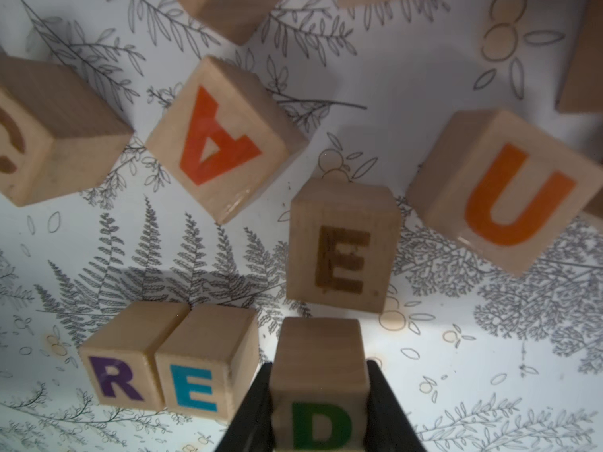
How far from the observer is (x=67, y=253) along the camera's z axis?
0.133 m

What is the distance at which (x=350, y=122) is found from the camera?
3.52 inches

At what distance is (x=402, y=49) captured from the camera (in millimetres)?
80

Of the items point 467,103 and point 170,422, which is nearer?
point 467,103

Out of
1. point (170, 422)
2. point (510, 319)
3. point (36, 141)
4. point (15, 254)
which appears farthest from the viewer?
point (170, 422)

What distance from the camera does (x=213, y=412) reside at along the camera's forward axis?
0.107 meters

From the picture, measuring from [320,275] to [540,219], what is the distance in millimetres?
57

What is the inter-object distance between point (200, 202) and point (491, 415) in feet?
0.495

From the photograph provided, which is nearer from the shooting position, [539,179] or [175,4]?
[539,179]

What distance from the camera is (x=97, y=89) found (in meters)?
0.103

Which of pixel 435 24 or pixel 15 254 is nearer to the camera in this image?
pixel 435 24

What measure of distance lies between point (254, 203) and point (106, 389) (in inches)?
3.67

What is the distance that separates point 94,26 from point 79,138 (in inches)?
1.57

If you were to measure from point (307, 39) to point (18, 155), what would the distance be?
0.092 m

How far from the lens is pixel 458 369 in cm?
11.4

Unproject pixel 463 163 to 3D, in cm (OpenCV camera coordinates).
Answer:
(3.9, -1.4, 6.2)

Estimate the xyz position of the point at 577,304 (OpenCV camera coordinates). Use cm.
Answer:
(10.4, 2.7, 9.5)

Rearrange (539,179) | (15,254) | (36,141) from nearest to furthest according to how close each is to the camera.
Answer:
(539,179)
(36,141)
(15,254)

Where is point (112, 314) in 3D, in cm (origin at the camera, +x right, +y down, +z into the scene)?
(-9.6, 4.2, 14.1)

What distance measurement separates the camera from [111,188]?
4.57 inches

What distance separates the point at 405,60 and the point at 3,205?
180 mm

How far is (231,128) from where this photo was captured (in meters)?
0.068

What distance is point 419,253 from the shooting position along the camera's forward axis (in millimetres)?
100
